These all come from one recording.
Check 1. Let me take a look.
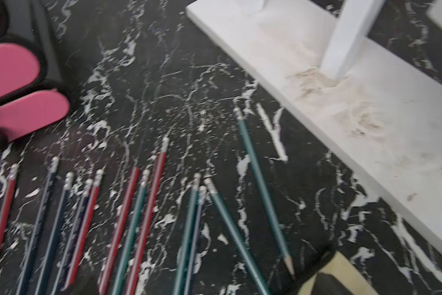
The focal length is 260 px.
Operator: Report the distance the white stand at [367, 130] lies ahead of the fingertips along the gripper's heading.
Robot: 7.7 inches.
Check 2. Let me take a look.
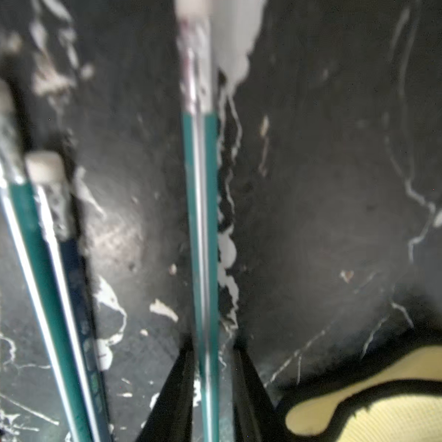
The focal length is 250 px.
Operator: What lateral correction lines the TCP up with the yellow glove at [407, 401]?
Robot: Right: 2.5 inches.
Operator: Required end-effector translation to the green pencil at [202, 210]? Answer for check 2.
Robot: Left: 0.1 inches, up: 2.5 inches, back: 0.3 inches.
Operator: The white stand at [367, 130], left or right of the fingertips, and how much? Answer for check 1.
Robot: Right: 6.8 inches.
